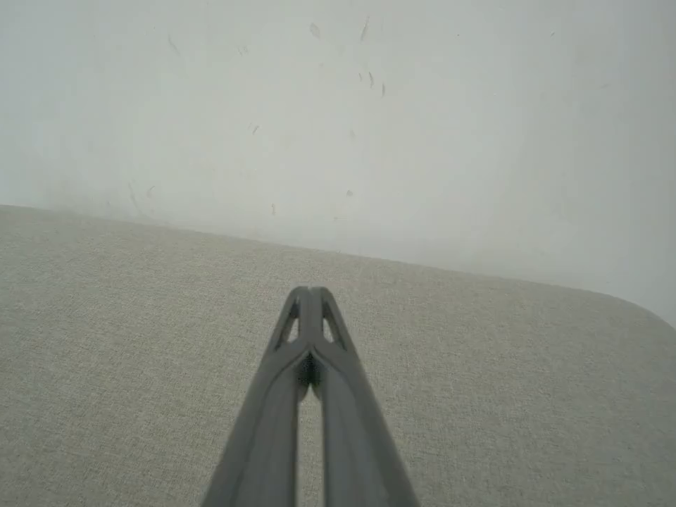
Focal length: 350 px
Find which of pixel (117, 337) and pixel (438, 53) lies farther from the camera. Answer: From the camera's viewpoint, the farther of pixel (117, 337) and pixel (438, 53) is pixel (438, 53).
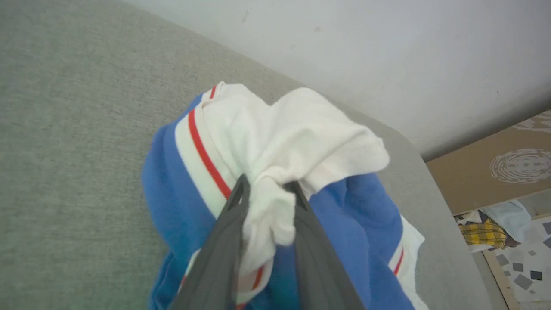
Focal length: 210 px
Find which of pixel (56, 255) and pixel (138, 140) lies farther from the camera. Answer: From the camera's viewpoint, the farther of pixel (56, 255) and pixel (138, 140) is pixel (138, 140).
